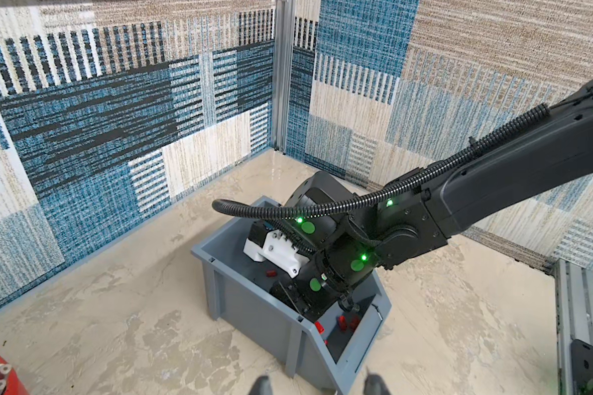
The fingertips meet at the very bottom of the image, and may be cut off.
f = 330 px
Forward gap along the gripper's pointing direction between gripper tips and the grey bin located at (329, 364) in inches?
7.8 inches.
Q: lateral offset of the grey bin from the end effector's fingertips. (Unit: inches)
0.3 inches right.
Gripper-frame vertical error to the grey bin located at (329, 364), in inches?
9.3 inches down.
